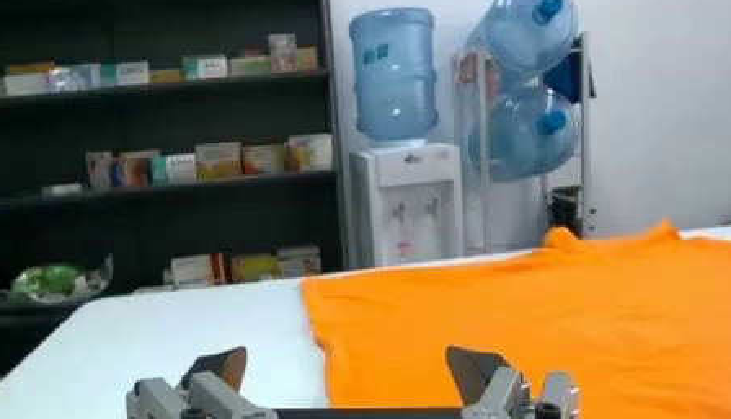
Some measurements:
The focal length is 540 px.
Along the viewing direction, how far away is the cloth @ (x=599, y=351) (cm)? ~43.8cm
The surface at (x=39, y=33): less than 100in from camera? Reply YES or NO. YES
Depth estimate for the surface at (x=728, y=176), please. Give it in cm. ~226.9cm
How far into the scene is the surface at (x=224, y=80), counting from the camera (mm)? ~1663mm
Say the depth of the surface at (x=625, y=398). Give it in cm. ~36.7cm
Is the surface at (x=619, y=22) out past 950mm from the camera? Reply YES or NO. YES
